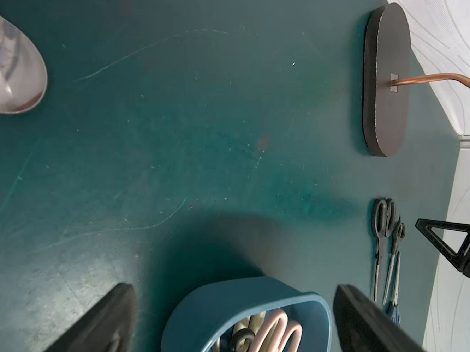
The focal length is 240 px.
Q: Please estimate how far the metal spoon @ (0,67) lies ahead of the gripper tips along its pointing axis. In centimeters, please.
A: 6.4 cm.
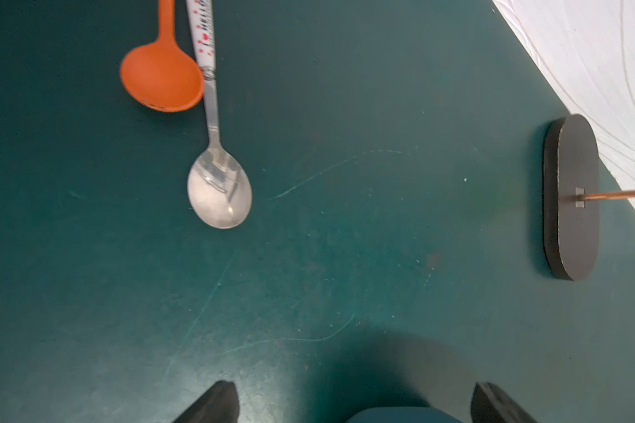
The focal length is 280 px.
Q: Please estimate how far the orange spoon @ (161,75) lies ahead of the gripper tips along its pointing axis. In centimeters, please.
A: 12.4 cm.
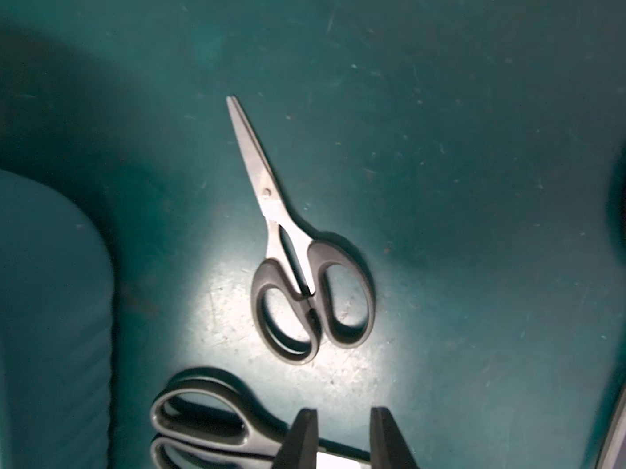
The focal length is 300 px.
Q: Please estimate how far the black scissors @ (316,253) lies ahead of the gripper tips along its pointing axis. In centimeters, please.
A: 6.6 cm.
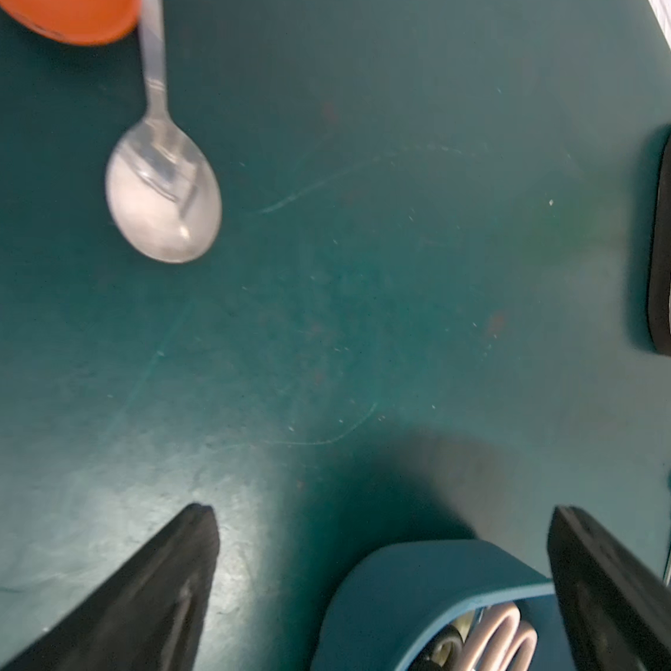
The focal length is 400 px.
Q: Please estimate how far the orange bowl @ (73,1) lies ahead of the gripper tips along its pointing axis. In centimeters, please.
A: 9.1 cm.
